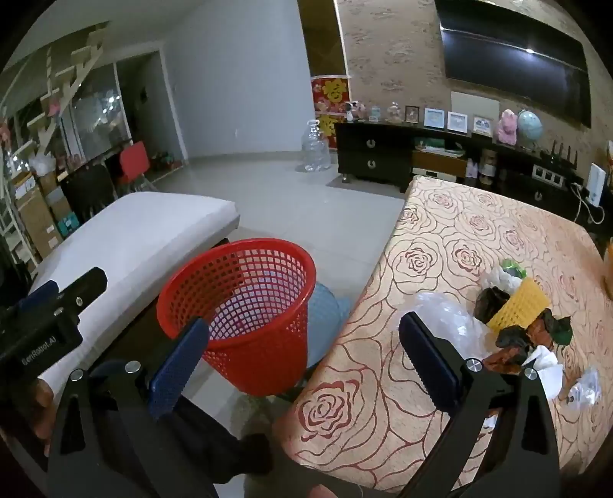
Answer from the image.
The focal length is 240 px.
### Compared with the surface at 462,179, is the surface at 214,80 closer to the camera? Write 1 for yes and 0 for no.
0

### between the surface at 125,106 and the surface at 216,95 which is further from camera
surface at 125,106

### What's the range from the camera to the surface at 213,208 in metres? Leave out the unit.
0.58

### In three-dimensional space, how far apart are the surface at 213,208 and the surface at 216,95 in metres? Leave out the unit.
2.53

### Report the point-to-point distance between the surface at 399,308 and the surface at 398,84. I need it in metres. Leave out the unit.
1.77

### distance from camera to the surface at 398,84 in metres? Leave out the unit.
1.32

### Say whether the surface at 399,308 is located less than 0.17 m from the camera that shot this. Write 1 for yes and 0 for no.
0

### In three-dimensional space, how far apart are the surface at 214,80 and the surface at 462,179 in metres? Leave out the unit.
2.72

